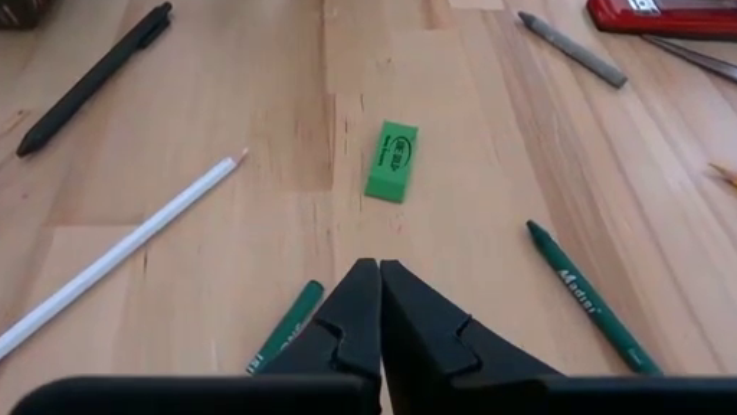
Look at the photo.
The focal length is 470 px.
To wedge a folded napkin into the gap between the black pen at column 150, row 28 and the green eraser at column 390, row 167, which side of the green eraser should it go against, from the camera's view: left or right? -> Left
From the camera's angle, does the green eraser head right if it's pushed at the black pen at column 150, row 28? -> No
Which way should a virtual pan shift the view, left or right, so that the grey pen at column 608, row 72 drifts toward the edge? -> Left
